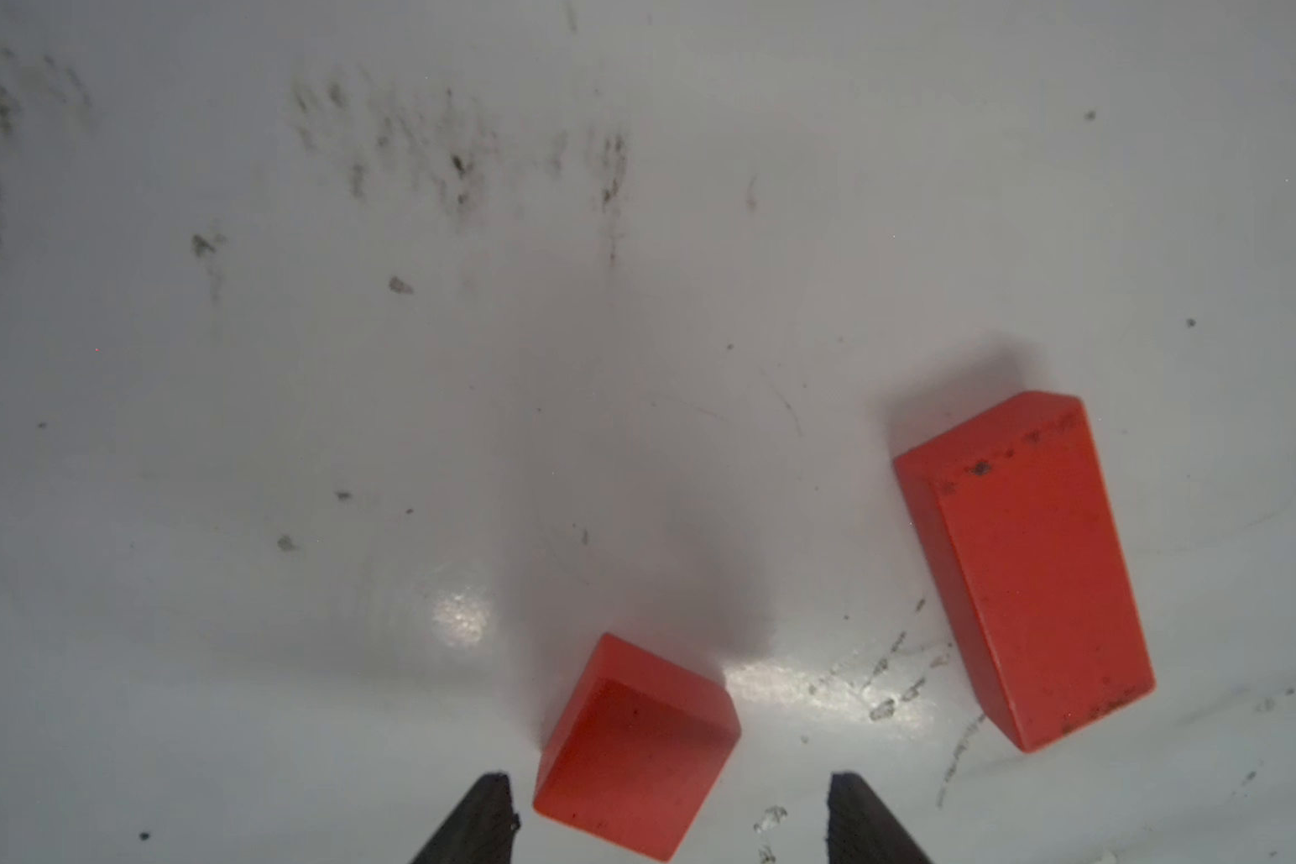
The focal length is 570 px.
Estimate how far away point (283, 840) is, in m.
0.119
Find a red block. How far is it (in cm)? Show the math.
Position in the image: (1001, 483)
Opposite edges: (980, 414), (1089, 721)
Apparent size = √((1089 - 980)² + (721 - 414)²) = 326 px
True size ≈ 6.1 cm
Depth = focal length · true size / apparent size = 570 · 6.1 / 326 = 10.7 cm
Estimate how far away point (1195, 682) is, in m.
0.129
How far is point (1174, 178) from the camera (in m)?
0.101
